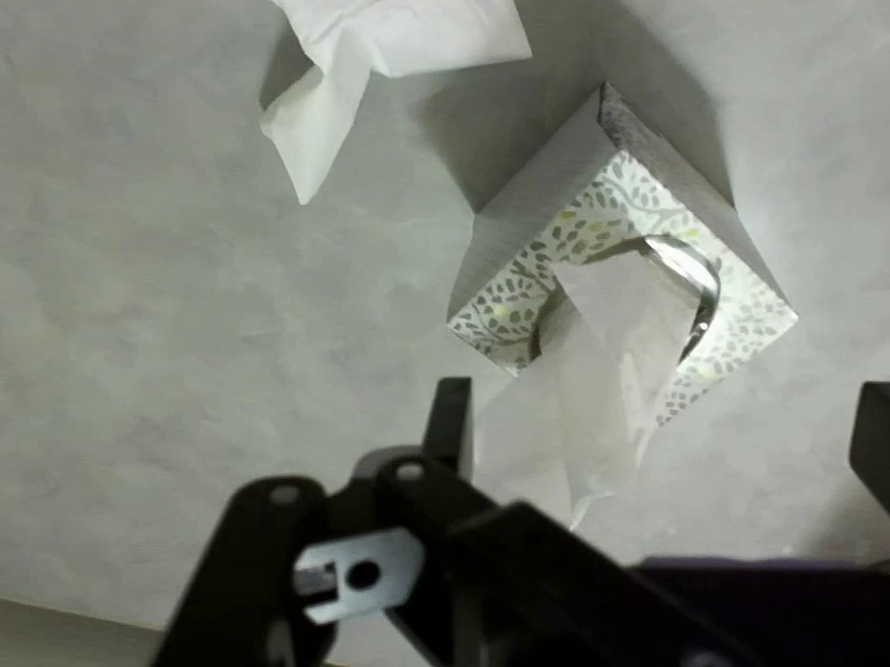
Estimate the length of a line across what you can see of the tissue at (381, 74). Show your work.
Real size ≈ 12.5 cm
Opposite edges: (290, 87), (530, 55)
Size in pixels = √((530 - 290)² + (87 - 55)²) = 242 px
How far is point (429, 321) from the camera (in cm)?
46.9
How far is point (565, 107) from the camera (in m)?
0.39
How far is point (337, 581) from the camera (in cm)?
11.2
